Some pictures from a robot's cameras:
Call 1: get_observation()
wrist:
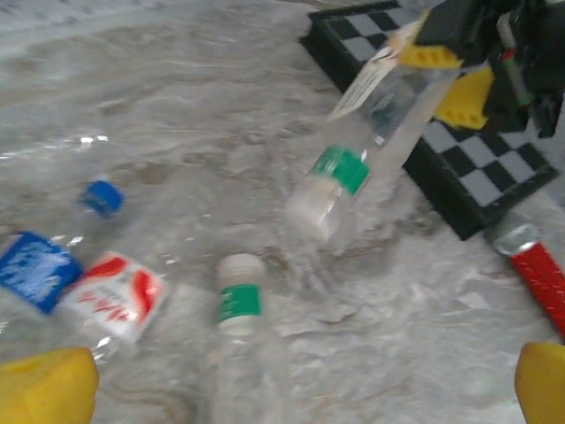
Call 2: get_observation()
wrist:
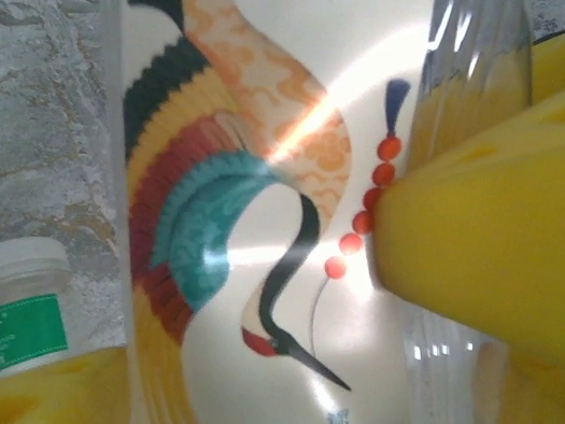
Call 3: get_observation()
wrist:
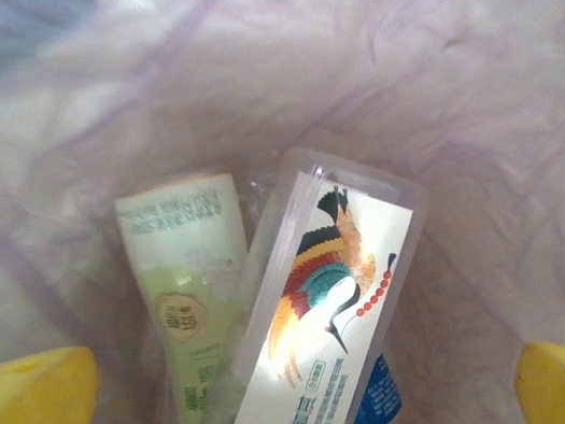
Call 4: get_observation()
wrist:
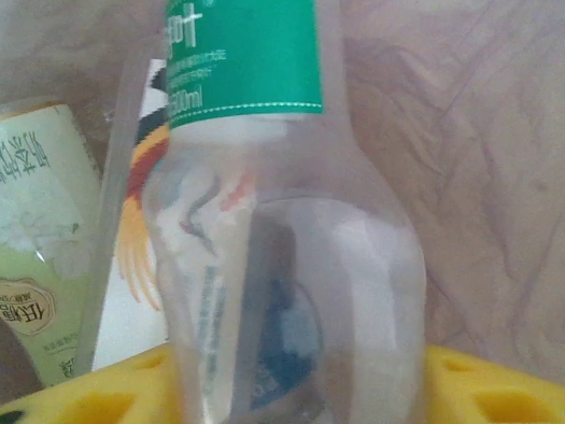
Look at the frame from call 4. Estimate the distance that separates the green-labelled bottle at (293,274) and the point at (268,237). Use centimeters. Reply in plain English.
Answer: Straight-line distance, the green-labelled bottle at (293,274) to the point at (268,237): 0.8 cm.
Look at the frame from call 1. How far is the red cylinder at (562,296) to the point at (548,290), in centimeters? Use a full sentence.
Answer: The distance separating the red cylinder at (562,296) and the point at (548,290) is roughly 1.5 cm.
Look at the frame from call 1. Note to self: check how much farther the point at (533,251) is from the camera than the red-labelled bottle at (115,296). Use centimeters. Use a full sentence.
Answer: Along the viewing axis, the point at (533,251) lies beyond the red-labelled bottle at (115,296) by 16.5 cm.
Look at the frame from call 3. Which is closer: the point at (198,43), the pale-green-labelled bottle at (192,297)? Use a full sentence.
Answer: Of the point at (198,43) and the pale-green-labelled bottle at (192,297), the lower depth value goes to the point at (198,43).
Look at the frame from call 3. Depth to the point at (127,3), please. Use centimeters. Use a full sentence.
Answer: The camera sees the point at (127,3) at a depth of 15.2 cm.
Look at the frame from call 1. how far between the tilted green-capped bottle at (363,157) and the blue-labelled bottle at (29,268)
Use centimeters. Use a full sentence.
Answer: A string stretched from the tilted green-capped bottle at (363,157) to the blue-labelled bottle at (29,268) would measure 24.3 cm.
